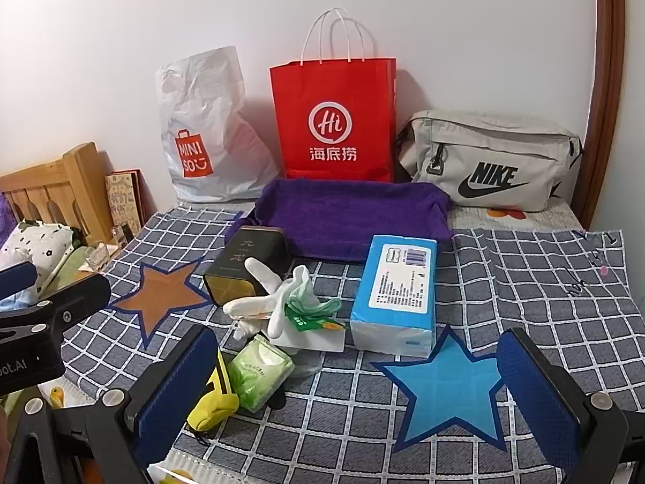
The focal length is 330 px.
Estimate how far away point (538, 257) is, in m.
0.494
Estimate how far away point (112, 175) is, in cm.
85.9
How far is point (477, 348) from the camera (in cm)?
35.6
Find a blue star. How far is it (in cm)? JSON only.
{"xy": [453, 387], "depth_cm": 31.4}
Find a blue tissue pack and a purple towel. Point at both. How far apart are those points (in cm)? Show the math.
Blue tissue pack: at (394, 305), depth ~ 35.3 cm
Purple towel: at (328, 220), depth ~ 60.0 cm
Offset across the image ~ 13.7 cm
Depth offset = 60.0 - 35.3 = 24.7 cm
Straight-line distance = sqrt(offset across the image**2 + depth offset**2) = sqrt(13.7**2 + 24.7**2) = 28.2 cm
